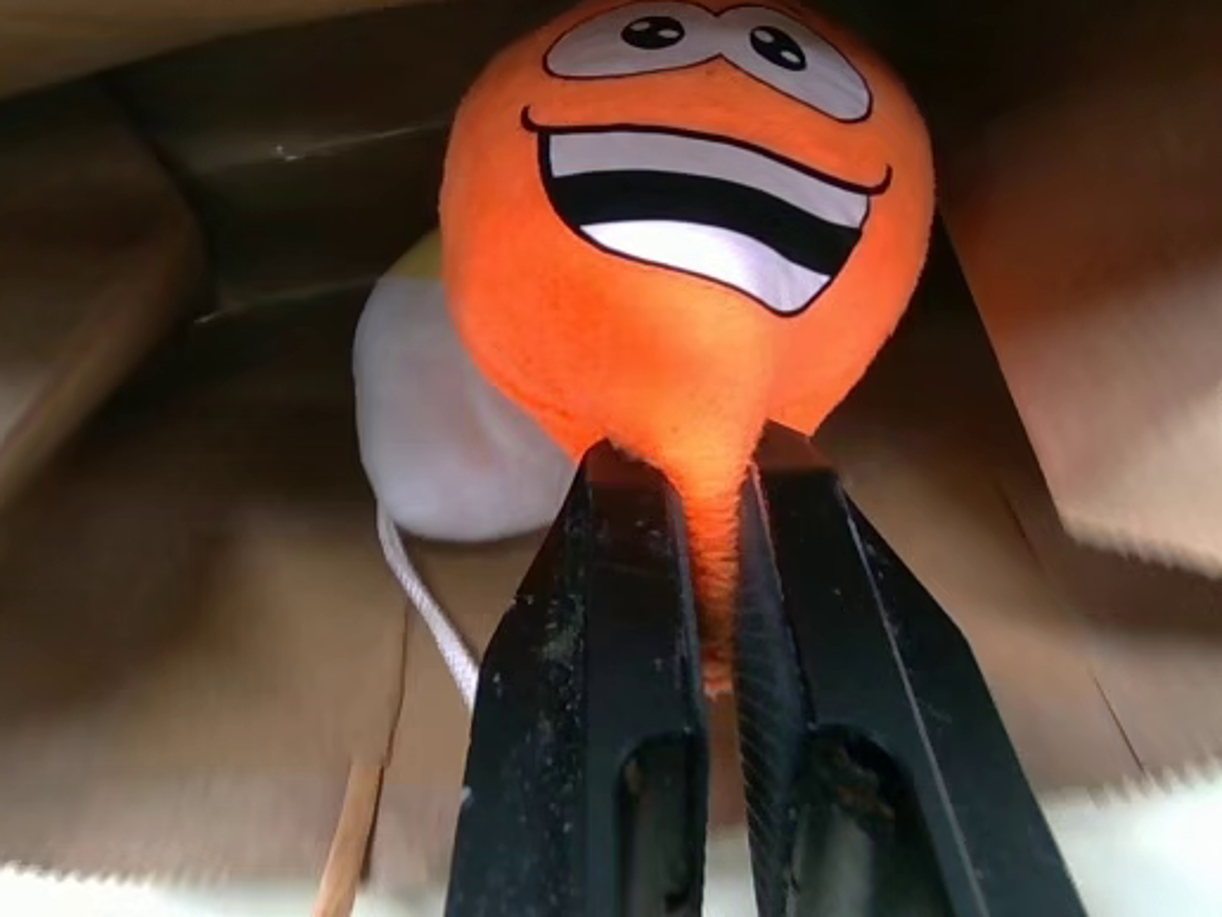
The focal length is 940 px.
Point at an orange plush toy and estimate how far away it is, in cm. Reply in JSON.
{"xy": [687, 181], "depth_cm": 9.6}
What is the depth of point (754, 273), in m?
0.091
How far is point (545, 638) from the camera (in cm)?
6.7
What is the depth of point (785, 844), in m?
0.066
